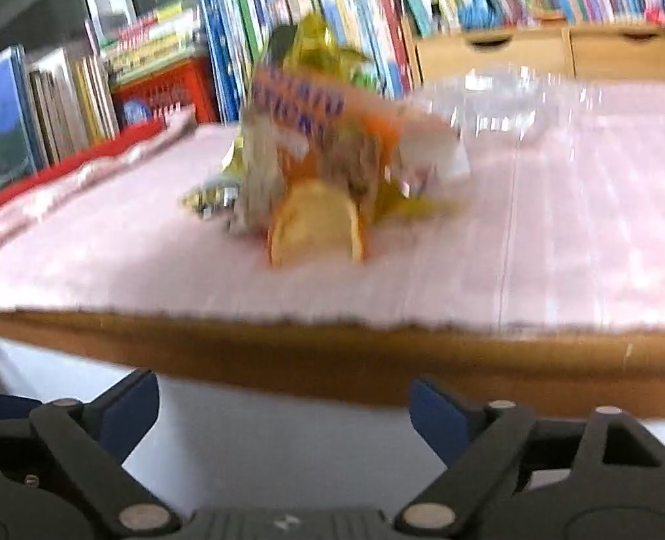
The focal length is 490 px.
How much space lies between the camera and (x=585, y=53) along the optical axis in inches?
24.32

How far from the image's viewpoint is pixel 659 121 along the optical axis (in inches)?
15.00

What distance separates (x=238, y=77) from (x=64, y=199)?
0.401m

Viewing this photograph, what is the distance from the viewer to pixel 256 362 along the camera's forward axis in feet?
0.840

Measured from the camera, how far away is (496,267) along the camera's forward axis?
227 mm

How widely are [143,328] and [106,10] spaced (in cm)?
113.4

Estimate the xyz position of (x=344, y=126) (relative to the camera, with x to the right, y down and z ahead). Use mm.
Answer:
(7, -80, 265)

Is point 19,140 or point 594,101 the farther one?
point 19,140

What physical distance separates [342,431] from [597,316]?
0.194 metres

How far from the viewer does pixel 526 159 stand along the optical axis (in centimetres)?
35.2

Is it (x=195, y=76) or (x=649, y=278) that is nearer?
(x=649, y=278)

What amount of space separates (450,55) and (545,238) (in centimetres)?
56.0

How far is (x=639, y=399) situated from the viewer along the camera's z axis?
19.3cm

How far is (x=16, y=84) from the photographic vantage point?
61.4 cm

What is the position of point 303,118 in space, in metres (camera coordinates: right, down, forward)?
(-0.017, -0.090, 0.279)

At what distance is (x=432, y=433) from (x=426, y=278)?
4.98 inches

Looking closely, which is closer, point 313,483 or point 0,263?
point 313,483

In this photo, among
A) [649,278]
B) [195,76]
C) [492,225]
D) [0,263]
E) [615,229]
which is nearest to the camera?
[649,278]

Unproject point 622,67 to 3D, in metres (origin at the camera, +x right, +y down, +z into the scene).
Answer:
(0.450, -0.302, 0.601)

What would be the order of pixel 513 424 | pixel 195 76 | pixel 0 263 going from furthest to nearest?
pixel 195 76 > pixel 0 263 > pixel 513 424

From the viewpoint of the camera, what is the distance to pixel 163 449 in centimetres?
43.2

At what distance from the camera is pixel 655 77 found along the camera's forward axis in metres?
0.584

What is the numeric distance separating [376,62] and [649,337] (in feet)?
2.336
